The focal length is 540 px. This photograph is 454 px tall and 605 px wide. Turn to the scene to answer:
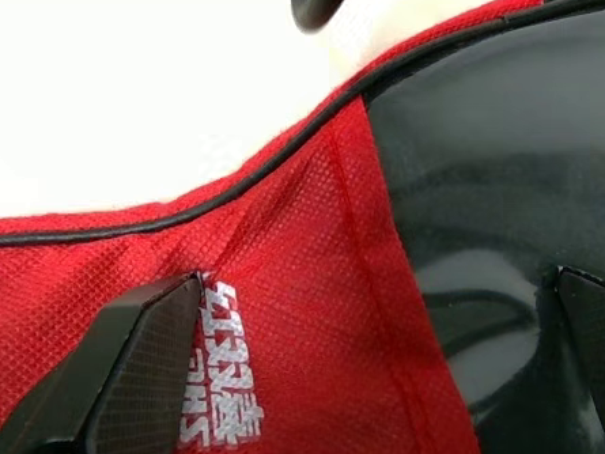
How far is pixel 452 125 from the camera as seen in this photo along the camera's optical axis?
0.110 meters

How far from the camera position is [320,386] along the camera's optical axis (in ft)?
0.304

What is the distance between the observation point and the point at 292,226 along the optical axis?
0.104 metres

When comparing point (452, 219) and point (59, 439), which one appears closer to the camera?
point (59, 439)

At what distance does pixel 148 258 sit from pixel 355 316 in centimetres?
4.0

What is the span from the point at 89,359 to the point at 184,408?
0.028m

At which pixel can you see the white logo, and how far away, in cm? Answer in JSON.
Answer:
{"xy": [229, 364], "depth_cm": 9.5}

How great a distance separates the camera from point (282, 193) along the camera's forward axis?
10.4 cm

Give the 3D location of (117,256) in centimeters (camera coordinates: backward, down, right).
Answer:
(-10.2, 0.6, -3.5)

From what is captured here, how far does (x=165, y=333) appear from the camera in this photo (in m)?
0.082

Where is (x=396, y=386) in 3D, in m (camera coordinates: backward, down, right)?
(-0.092, 0.028, 0.016)

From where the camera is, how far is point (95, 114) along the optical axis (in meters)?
0.130

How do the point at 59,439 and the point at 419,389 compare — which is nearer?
the point at 59,439

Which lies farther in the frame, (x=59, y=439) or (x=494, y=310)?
(x=494, y=310)

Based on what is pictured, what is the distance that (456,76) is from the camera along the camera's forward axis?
112 mm

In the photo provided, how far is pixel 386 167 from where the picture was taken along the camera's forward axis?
10.8 cm

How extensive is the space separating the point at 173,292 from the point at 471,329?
0.178ft

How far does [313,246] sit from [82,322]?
1.72 inches
